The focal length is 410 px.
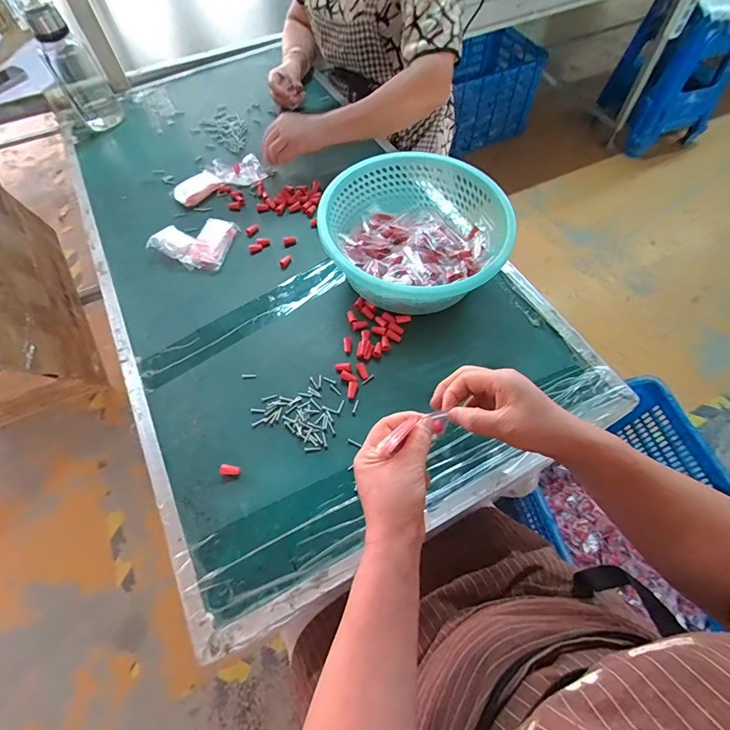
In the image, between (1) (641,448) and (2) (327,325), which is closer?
(2) (327,325)

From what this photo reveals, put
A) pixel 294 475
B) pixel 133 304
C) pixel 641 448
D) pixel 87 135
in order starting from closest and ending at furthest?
pixel 294 475 → pixel 133 304 → pixel 87 135 → pixel 641 448

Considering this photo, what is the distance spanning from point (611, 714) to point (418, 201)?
66.5 cm

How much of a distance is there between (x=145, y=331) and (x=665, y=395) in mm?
1142

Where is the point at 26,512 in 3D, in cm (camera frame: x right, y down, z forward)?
(-99.4, 43.3, 119.7)

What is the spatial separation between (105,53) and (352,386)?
3.379ft

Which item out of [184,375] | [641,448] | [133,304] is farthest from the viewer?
[641,448]

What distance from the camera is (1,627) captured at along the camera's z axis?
107.0 cm

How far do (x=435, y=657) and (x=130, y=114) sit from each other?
118.9cm

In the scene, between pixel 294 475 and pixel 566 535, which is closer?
pixel 294 475

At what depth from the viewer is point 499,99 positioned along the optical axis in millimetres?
1794

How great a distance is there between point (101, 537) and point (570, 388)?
132.1cm

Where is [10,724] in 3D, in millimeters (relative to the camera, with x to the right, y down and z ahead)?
(-870, 882, 1000)

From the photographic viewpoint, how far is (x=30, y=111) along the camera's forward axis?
102.1 cm

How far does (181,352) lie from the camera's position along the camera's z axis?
61.2cm

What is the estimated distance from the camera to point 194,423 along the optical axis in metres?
0.547

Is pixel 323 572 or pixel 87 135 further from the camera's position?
pixel 87 135

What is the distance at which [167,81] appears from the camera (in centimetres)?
100.9

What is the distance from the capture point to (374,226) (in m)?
0.661

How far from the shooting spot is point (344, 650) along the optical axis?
0.303m

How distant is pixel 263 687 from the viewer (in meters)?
1.011

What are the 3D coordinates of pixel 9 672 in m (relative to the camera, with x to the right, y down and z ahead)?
(-0.903, 0.782, 1.034)

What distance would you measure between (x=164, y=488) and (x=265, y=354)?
0.218 m
